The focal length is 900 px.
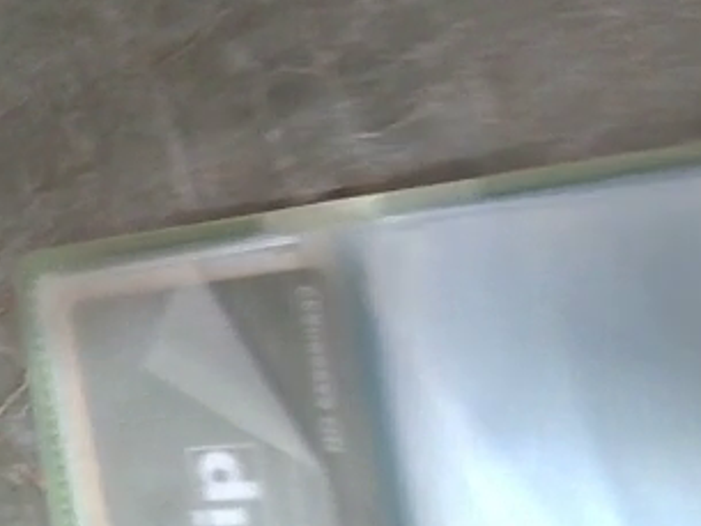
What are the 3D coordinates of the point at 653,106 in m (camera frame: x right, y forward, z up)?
(0.043, 0.124, 0.023)

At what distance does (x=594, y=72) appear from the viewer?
12.8cm

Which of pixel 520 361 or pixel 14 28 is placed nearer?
pixel 520 361

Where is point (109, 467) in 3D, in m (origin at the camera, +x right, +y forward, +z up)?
(-0.044, 0.175, -0.038)

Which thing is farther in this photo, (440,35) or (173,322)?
(173,322)

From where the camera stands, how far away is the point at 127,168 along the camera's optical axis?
177mm

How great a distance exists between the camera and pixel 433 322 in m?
0.141

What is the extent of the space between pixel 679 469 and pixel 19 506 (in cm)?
14.2

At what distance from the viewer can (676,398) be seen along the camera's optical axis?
127mm

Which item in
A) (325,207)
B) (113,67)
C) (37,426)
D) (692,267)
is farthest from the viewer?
(37,426)

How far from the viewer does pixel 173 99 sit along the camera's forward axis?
16.9 cm

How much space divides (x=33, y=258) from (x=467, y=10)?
0.105 meters

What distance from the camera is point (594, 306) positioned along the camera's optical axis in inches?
5.20

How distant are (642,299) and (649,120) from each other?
0.026 meters

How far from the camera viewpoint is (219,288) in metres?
0.158

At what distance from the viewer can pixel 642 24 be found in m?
0.124

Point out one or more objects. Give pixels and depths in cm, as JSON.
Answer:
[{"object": "grey VIP card", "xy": [198, 460], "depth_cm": 16.5}]

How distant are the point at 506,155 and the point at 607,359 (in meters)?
0.035
